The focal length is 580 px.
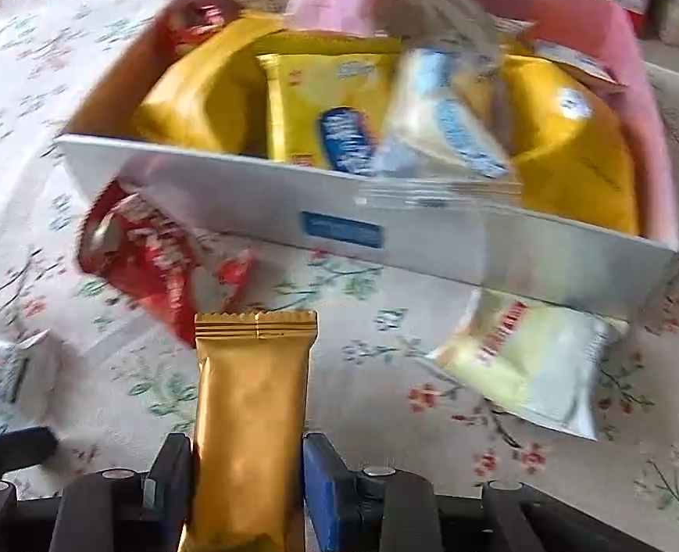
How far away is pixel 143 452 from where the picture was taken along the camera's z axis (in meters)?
0.188

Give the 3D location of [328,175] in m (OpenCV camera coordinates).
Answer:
(-0.003, -0.035, 0.199)

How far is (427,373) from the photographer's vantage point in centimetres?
20.4

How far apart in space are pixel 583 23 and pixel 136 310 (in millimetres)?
295

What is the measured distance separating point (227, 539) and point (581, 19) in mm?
329

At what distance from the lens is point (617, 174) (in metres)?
0.208

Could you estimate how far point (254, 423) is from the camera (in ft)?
0.450

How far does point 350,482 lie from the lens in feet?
0.329

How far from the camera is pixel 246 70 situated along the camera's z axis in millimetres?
245

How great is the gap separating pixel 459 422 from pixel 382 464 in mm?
31

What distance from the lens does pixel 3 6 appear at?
1.286 ft

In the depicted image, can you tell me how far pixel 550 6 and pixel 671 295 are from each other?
0.182 metres

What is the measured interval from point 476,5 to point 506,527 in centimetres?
27.2

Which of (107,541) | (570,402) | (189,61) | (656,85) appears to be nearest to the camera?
(107,541)

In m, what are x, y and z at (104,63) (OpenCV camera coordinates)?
(-0.145, -0.138, 0.331)

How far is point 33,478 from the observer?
0.592ft

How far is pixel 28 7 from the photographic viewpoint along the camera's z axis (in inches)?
15.28

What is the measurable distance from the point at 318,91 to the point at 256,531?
7.02 inches

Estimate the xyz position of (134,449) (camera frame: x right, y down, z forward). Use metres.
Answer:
(-0.071, 0.061, 0.189)

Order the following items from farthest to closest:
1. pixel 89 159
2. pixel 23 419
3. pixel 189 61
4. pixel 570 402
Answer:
pixel 189 61 > pixel 89 159 > pixel 23 419 > pixel 570 402

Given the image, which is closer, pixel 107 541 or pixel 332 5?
pixel 107 541

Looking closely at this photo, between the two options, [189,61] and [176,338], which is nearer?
[176,338]

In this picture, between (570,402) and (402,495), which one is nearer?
(402,495)
